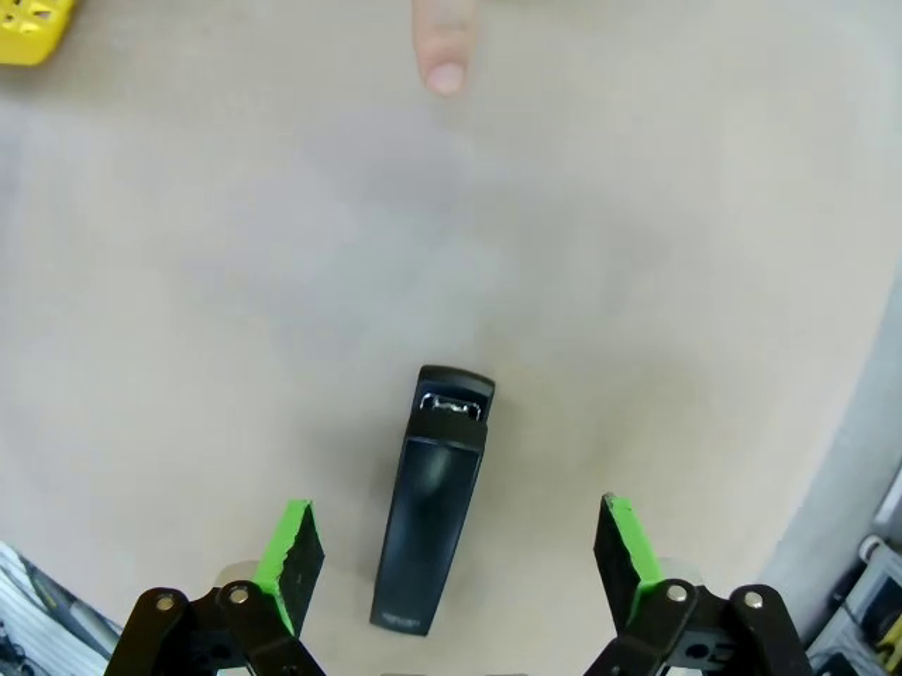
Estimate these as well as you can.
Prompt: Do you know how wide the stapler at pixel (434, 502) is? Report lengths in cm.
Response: My estimate is 2.6 centimetres.

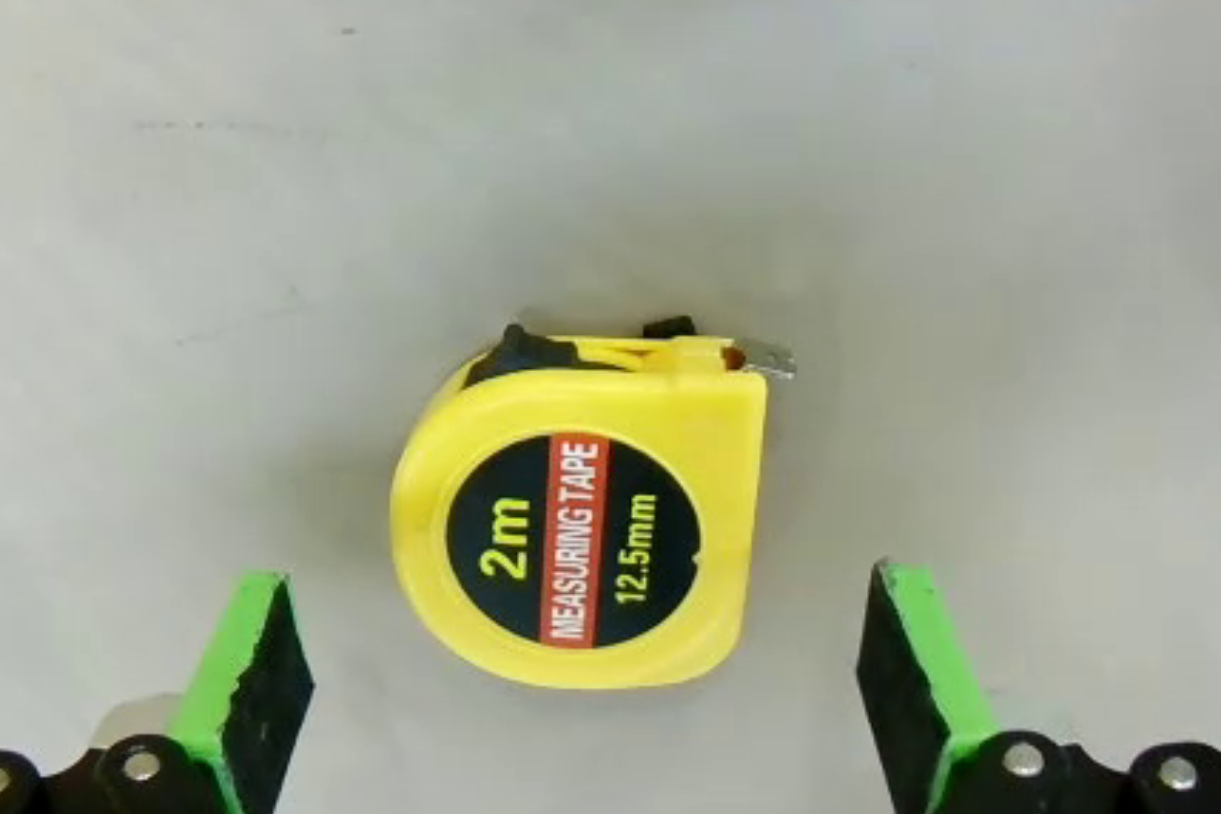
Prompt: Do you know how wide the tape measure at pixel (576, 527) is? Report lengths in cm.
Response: My estimate is 5.4 centimetres.

